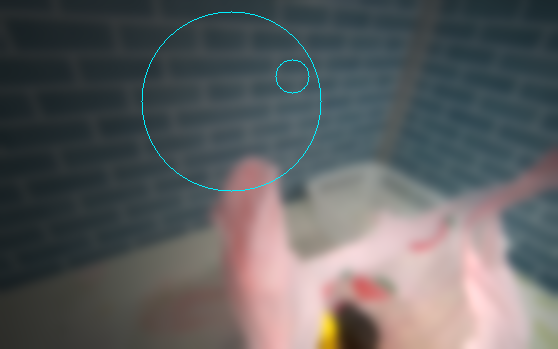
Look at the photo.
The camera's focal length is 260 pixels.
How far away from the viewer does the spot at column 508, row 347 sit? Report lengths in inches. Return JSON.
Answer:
{"estimate_in": 9.1}
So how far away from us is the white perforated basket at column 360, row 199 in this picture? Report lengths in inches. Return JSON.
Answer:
{"estimate_in": 29.5}
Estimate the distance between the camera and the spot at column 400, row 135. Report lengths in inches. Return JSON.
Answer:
{"estimate_in": 33.8}
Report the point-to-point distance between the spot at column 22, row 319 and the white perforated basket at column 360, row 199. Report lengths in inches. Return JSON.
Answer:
{"estimate_in": 29.7}
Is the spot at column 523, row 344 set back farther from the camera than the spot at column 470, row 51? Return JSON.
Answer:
{"estimate": false}
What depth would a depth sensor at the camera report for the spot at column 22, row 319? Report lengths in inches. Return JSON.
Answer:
{"estimate_in": 16.0}
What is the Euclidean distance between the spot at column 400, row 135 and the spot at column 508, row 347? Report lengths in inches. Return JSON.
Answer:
{"estimate_in": 27.6}
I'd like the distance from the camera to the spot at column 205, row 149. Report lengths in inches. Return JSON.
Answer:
{"estimate_in": 22.8}
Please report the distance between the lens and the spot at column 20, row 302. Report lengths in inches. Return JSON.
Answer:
{"estimate_in": 17.0}
